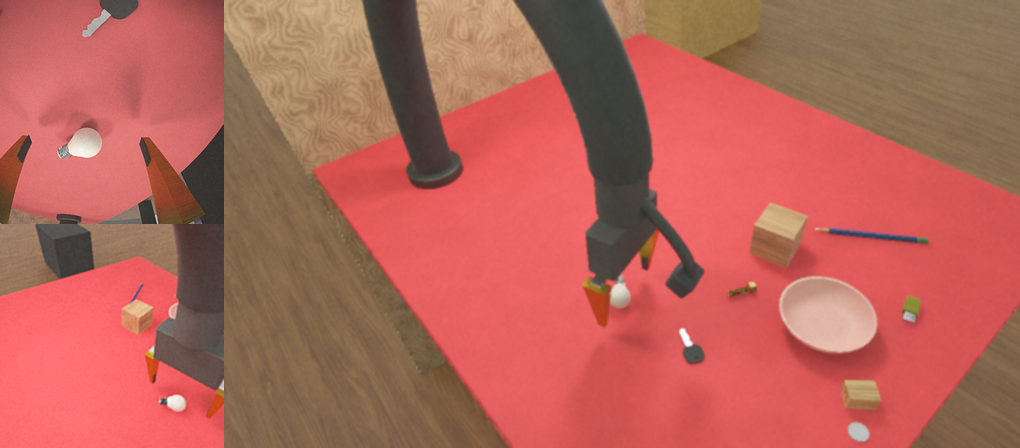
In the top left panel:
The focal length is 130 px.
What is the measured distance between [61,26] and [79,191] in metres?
0.240

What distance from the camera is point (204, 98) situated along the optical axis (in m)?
0.118

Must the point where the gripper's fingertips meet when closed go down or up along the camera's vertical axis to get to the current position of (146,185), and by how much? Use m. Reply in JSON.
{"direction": "down", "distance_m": 0.116}

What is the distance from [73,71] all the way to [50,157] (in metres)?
0.110

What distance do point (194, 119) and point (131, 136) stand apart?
8.3 cm

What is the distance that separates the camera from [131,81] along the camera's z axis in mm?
99

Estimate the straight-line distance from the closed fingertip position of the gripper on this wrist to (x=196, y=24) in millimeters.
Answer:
145

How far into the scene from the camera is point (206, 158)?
2.699ft

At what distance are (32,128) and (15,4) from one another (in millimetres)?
118

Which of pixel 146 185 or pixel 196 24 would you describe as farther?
pixel 146 185

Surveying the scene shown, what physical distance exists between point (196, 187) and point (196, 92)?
1.159m

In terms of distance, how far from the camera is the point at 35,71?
0.271 ft

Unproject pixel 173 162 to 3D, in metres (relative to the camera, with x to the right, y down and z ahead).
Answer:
(0.099, 0.079, 0.175)

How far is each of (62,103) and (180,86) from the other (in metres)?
0.109

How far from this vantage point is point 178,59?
0.092 m

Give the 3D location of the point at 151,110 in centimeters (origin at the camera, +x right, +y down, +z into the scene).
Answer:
(3.7, -0.2, 11.6)

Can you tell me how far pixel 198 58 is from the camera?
0.093 metres

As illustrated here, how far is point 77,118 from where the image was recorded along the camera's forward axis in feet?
0.362

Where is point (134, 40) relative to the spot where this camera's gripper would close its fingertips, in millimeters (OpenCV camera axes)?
(41, -77, -19)

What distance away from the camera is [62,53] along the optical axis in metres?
0.079

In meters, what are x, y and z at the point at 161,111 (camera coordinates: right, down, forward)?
(0.049, -0.001, 0.118)

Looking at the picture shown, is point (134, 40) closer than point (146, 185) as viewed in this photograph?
Yes

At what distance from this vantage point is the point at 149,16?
0.072 m
